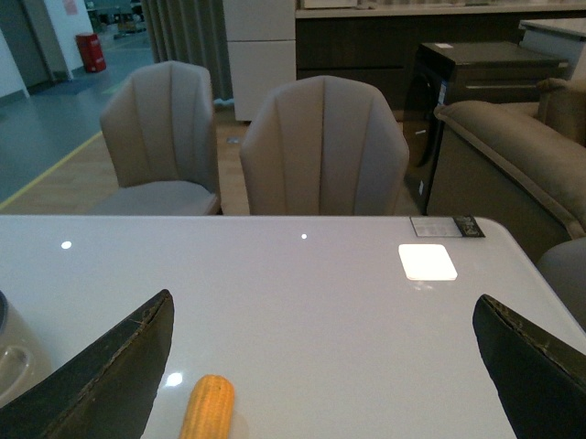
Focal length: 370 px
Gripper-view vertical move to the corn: Down.
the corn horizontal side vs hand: Left.
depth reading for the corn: 0.38 metres.
